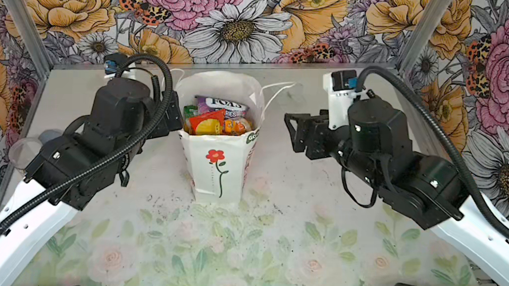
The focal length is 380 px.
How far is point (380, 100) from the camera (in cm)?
51.1
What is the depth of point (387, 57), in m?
1.267
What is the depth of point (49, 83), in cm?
117.5
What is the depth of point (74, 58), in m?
1.232
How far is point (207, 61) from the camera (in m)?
1.263
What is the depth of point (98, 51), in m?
1.224
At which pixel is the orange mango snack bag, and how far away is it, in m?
(231, 126), 0.826 m
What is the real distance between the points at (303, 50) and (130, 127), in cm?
87.8
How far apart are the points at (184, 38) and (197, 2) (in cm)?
14.0
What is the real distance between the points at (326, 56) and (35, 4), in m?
0.915
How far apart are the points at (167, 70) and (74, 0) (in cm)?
70.0
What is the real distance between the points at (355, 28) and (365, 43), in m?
0.082
